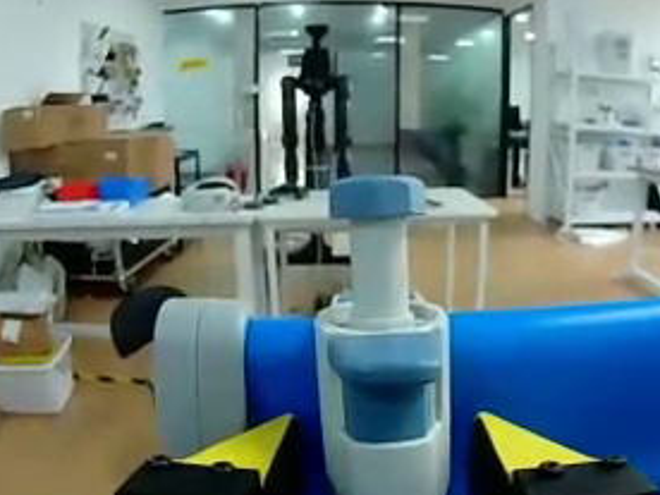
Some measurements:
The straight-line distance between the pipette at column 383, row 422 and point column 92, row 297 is three hundred twenty-two centimetres.
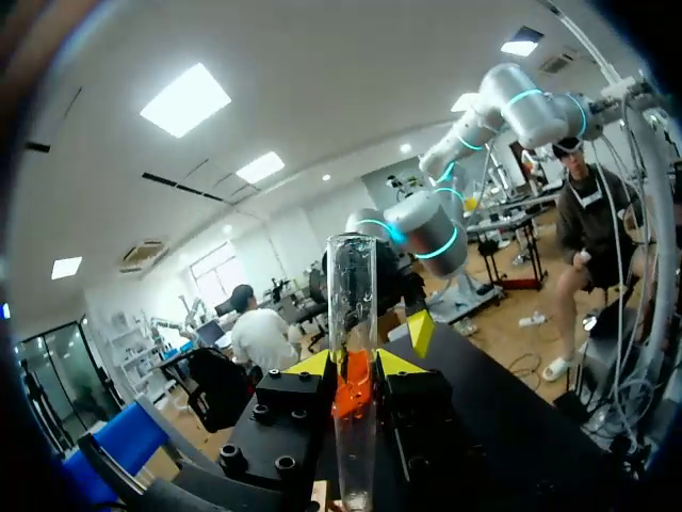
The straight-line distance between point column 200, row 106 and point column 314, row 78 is one hundred five centimetres.
